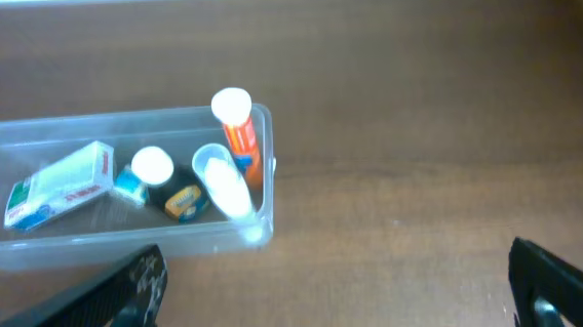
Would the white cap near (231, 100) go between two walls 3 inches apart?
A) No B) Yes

B) Yes

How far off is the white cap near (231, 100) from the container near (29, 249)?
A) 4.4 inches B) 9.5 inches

B) 9.5 inches

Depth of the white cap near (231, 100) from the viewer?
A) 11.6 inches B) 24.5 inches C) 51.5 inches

A) 11.6 inches

